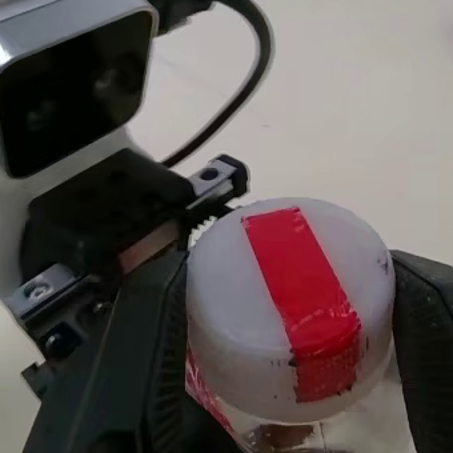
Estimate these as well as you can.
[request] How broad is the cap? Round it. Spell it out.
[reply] Three centimetres.
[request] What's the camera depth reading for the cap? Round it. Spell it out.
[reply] Nine centimetres.
